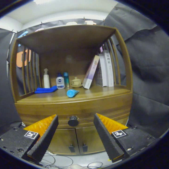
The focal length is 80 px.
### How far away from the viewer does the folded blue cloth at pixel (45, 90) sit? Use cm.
Close to 44.9 centimeters.

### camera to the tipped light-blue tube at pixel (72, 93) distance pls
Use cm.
Close to 29.2 centimeters.

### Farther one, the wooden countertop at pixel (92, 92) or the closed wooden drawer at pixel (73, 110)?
The more distant is the wooden countertop.

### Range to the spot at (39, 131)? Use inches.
It's about 2.8 inches away.

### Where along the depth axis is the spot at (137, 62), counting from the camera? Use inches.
Estimated at 26.8 inches.

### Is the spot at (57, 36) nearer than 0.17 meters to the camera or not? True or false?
false

